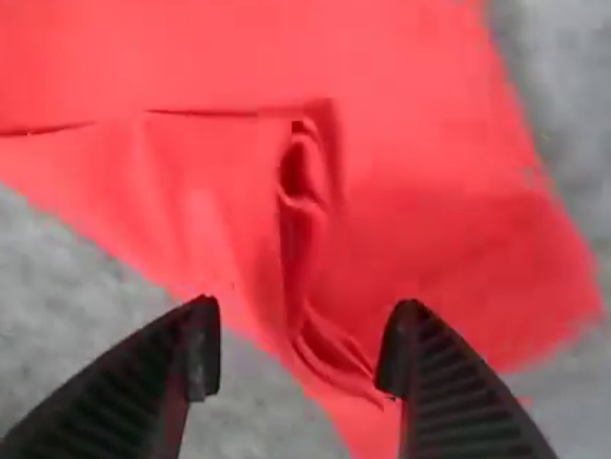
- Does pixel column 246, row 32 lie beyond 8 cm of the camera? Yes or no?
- Yes.
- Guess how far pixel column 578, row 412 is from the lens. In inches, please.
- Approximately 9.3 in.
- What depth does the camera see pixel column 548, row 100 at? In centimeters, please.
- Close to 19.1 cm.
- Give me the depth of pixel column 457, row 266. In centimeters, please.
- That's 20.8 cm.
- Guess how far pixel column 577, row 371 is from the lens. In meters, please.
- The camera is 0.229 m from pixel column 577, row 371.
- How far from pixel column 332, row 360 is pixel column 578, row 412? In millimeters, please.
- Straight line: 93 mm.
